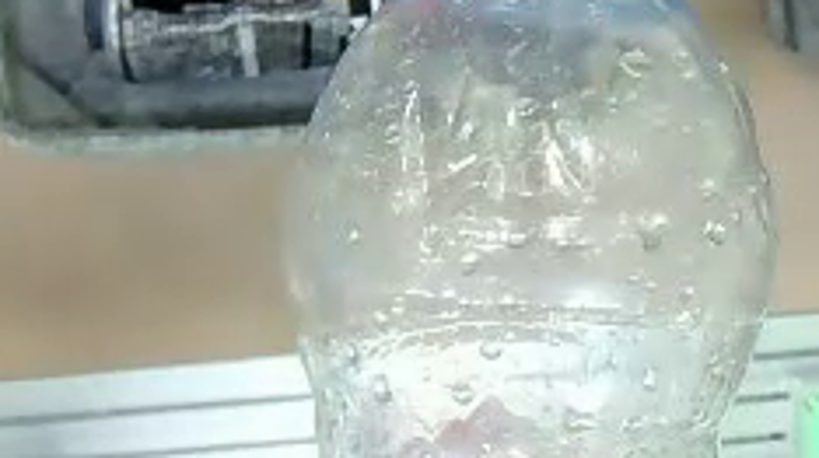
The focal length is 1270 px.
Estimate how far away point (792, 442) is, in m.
0.84
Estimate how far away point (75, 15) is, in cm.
52.8
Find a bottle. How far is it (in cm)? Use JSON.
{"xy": [533, 242], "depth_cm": 10.4}
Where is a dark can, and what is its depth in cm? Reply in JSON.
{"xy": [222, 15], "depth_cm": 49.6}
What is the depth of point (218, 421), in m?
0.78
